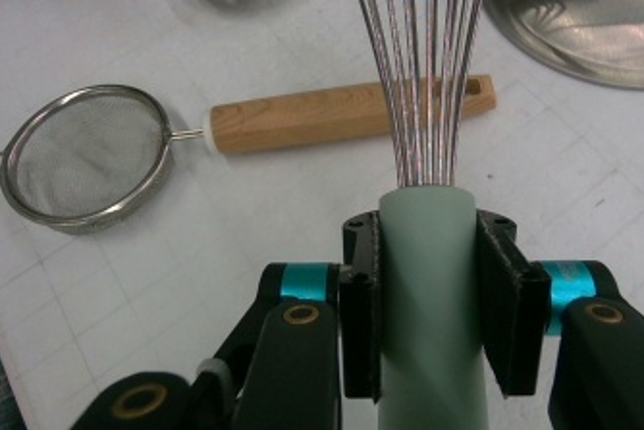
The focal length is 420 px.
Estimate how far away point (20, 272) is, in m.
0.174
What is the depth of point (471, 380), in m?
0.084
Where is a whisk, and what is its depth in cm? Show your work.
Position in the image: (436, 309)
Opposite edges: (382, 232), (475, 230)
Span in pixels = √((475 - 382)² + (232 - 230)²) = 93 px
Real span ≈ 2.0 cm
Depth = focal length · real span / span in pixels = 420 · 2.0 / 93 = 9.0 cm
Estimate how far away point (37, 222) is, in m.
0.164
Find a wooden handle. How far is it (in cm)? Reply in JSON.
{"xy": [332, 114], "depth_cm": 16.8}
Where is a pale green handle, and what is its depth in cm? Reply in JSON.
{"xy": [434, 427], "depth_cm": 8.0}
